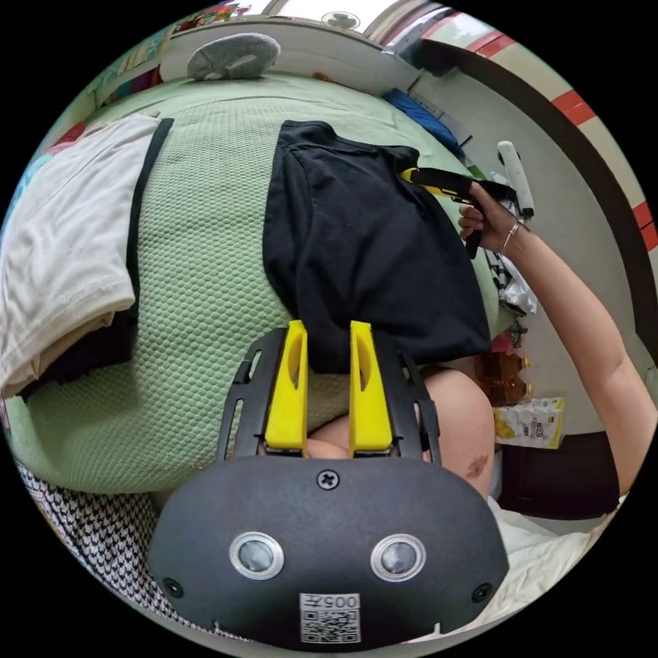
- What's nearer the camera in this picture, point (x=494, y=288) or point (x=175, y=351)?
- Point (x=175, y=351)
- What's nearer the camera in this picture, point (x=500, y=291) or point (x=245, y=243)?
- Point (x=245, y=243)
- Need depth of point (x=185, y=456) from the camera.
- 15 centimeters
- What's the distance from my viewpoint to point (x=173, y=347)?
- 16 centimeters
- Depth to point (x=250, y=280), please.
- 19 centimeters
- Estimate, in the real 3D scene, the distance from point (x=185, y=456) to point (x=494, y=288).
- 66 centimeters
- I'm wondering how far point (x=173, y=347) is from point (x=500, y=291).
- 64 centimeters
